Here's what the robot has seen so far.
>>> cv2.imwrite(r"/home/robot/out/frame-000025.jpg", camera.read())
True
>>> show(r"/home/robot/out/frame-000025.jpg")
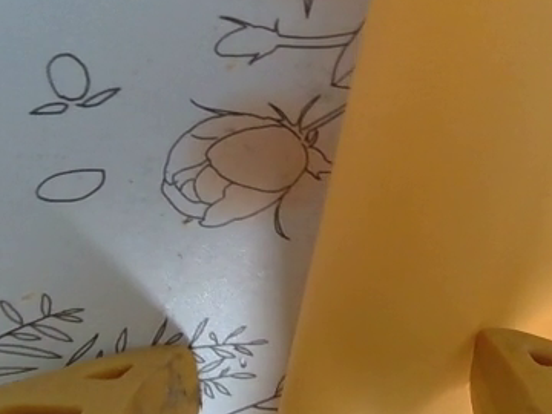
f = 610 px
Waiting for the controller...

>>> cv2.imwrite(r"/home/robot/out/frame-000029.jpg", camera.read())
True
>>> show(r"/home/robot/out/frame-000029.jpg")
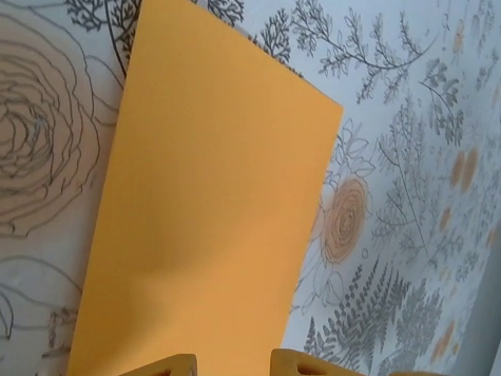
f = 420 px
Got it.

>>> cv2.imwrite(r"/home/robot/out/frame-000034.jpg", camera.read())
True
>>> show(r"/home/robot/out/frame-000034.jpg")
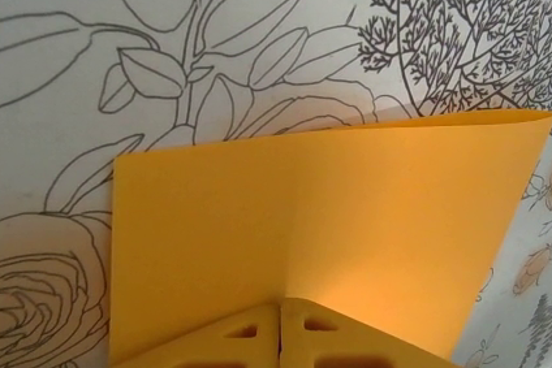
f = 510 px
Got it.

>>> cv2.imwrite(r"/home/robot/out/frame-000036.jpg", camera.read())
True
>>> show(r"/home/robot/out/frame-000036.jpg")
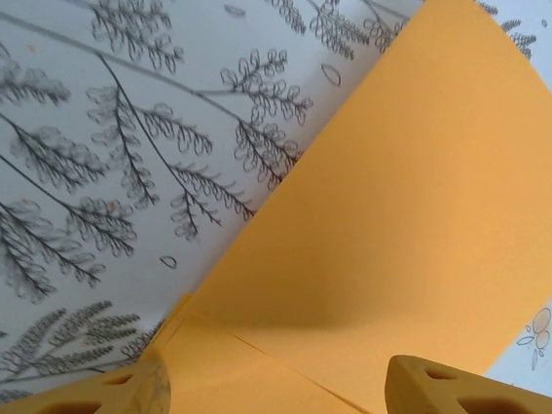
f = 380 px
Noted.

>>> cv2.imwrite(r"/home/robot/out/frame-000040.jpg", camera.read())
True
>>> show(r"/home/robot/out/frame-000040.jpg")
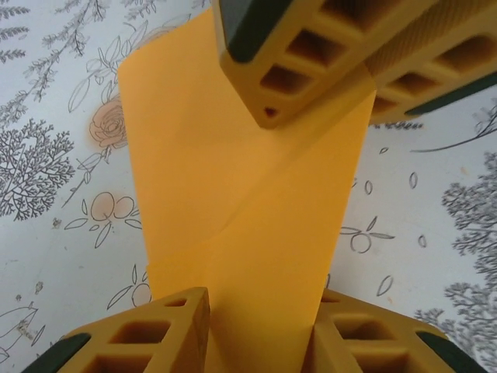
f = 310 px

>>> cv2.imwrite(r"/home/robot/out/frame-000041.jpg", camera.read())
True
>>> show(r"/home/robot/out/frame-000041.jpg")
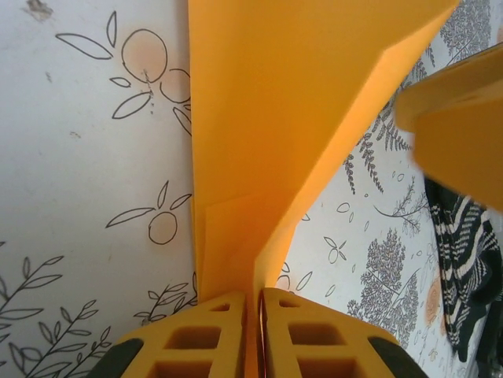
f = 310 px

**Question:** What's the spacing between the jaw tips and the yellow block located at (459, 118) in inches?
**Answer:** 3.0 in.

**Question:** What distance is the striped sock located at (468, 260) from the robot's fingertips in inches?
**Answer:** The striped sock located at (468, 260) is 8.5 in away.

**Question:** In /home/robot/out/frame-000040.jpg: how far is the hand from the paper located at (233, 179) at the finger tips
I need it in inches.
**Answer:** About 1.6 in from the paper located at (233, 179).

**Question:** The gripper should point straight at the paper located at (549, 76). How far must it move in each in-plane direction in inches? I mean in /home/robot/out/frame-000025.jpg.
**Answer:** It needs 1.2 in right and 1.7 in up.

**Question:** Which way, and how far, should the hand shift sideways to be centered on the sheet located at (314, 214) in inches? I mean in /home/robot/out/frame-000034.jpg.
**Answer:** I'd say 0.2 in right.

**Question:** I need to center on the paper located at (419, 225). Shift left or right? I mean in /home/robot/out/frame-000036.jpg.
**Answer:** Easy: right.

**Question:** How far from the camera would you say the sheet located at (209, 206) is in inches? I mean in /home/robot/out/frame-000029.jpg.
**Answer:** About 4.5 in.

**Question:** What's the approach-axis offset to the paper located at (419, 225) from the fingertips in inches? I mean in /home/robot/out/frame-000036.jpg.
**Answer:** 1.2 in.

